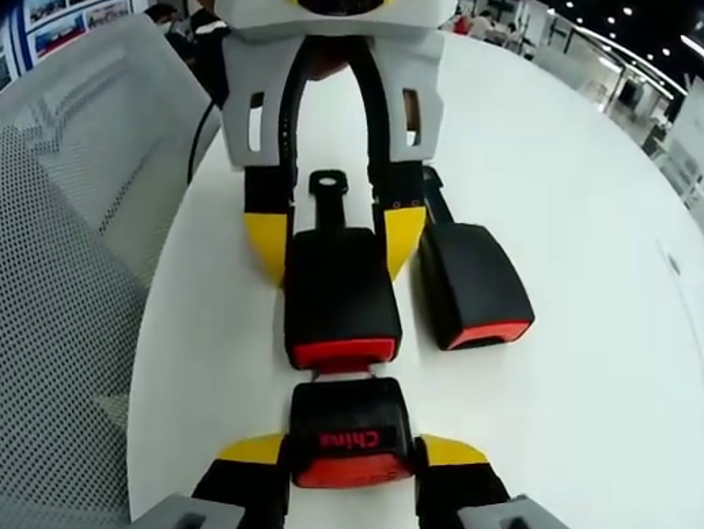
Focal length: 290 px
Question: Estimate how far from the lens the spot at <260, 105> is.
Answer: 11.3 cm

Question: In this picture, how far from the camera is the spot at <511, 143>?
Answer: 30.4 cm

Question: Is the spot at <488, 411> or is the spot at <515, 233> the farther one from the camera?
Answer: the spot at <515, 233>

